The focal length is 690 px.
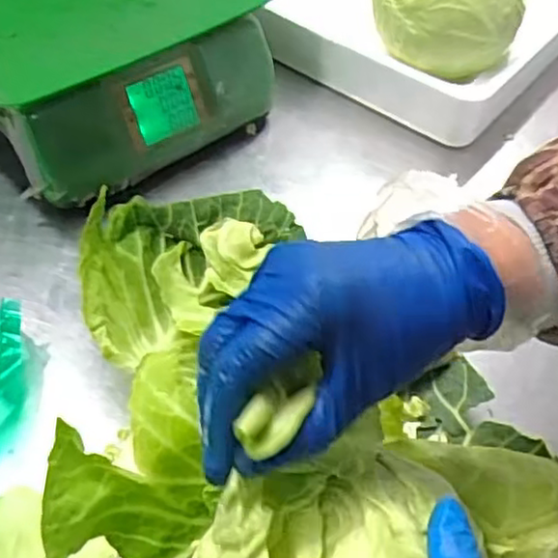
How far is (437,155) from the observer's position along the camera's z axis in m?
0.64

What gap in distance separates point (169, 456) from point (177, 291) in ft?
0.53

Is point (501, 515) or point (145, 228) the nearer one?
point (501, 515)

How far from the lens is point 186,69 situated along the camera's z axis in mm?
559

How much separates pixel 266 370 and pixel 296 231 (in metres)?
0.28

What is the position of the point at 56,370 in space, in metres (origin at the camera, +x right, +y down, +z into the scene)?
(-0.146, 0.060, 0.452)

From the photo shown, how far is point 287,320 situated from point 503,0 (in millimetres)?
461

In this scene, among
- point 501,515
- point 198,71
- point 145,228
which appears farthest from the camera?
point 198,71

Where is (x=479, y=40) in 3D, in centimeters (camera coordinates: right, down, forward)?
(17.2, -20.5, 59.8)

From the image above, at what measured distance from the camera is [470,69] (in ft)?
2.05

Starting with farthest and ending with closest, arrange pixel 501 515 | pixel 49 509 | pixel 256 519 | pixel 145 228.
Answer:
pixel 145 228 > pixel 501 515 > pixel 49 509 > pixel 256 519

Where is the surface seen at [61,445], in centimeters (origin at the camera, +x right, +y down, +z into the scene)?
(-10.0, 7.6, 31.6)

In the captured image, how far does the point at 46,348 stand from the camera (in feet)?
1.51

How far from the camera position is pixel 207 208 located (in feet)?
1.64

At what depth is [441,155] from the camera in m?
0.64

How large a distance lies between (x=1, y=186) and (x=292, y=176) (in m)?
0.24

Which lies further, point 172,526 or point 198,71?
point 198,71

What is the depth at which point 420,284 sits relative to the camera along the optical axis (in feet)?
0.89

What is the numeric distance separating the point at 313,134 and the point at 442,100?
116 millimetres

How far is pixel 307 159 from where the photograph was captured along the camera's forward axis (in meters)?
0.62

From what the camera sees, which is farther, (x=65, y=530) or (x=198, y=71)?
(x=198, y=71)

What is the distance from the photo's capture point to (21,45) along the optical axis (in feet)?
1.62

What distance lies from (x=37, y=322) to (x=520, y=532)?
0.32 meters
